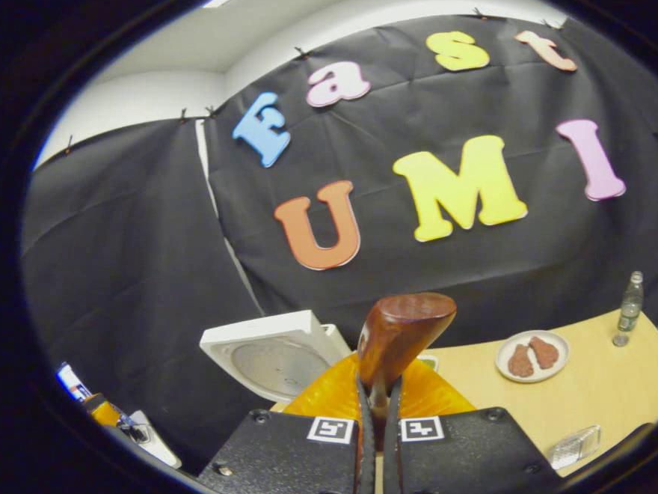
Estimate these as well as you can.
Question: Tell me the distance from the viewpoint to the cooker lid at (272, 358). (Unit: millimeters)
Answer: 337 millimeters

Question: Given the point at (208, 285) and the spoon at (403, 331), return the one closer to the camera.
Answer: the spoon at (403, 331)

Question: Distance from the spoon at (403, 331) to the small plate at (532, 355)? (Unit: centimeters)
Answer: 63.9 centimeters

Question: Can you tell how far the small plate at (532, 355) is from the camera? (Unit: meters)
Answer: 0.386 meters

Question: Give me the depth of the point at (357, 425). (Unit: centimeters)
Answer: 6.3 centimeters

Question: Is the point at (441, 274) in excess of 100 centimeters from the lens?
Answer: nope

